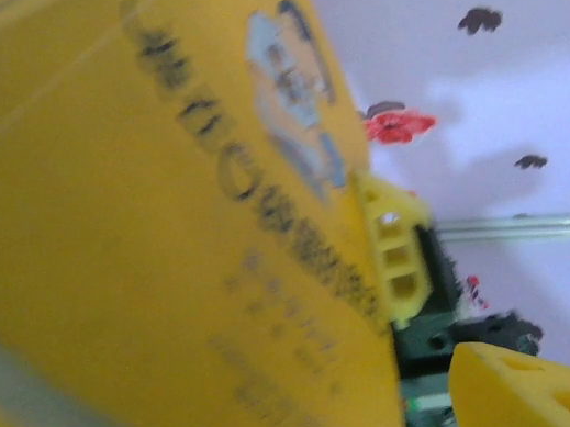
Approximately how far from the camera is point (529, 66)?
494mm

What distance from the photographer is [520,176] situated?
661 millimetres

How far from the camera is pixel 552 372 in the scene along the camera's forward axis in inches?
3.02

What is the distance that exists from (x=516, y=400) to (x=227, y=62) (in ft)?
0.314

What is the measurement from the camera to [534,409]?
66 millimetres

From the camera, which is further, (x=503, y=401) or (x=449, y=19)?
(x=449, y=19)

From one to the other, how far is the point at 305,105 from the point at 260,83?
0.102 ft

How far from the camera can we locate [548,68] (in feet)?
1.619

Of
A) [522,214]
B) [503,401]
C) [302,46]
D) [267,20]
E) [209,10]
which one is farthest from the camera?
[522,214]

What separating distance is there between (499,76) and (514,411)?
526 millimetres

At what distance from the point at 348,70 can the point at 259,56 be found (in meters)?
0.419

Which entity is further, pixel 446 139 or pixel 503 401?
pixel 446 139

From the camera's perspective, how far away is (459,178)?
2.232 ft

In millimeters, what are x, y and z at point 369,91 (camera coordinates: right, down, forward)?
(107, -155, 547)

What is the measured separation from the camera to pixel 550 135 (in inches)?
22.97

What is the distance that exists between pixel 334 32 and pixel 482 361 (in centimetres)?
45.6

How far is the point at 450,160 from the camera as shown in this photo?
647mm

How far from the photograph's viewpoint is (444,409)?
0.542 ft

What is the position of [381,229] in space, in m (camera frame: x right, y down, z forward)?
(0.038, 0.006, 0.170)

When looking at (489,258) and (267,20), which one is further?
(489,258)

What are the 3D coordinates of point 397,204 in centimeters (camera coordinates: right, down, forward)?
(4.3, -0.3, 16.6)

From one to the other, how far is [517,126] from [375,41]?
0.794 ft

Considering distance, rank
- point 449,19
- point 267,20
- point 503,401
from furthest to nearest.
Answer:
1. point 449,19
2. point 267,20
3. point 503,401
